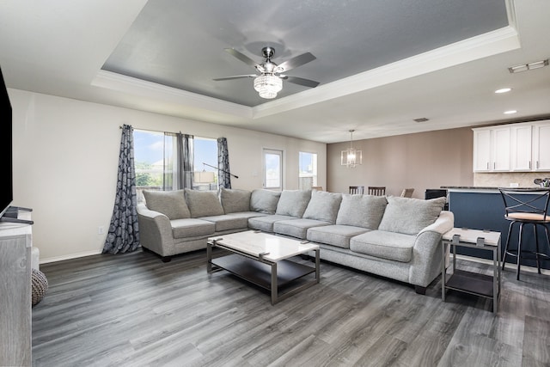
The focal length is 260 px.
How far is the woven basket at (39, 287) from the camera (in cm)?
243.8
